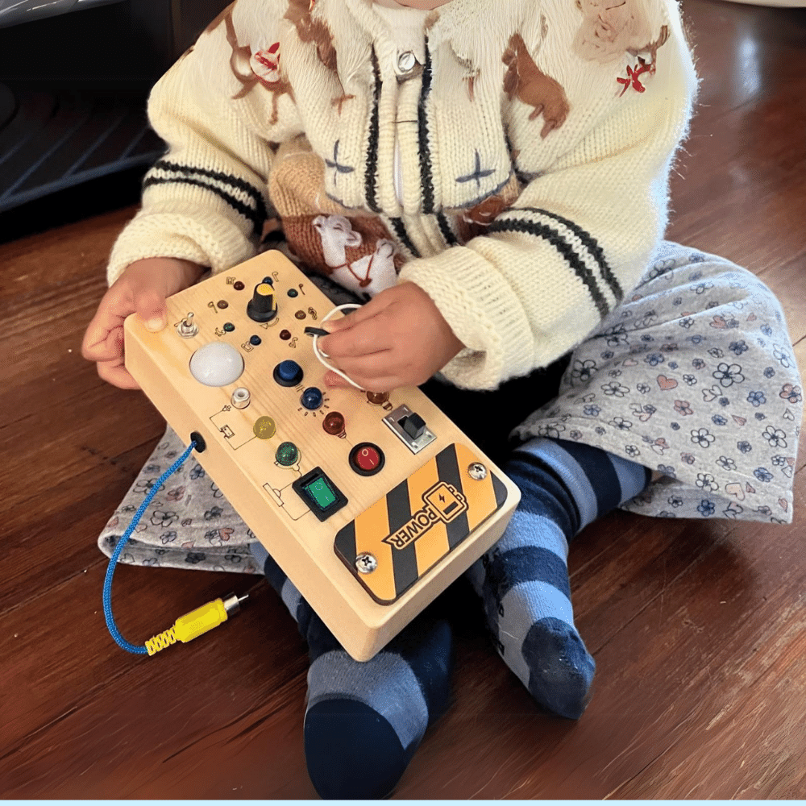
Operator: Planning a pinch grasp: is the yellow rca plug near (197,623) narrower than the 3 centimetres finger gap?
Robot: Yes.
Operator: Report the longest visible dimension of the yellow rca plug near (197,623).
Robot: 5.4 centimetres.
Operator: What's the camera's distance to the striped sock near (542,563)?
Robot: 52.8 centimetres.
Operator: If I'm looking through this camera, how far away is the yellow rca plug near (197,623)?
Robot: 53.9 centimetres.
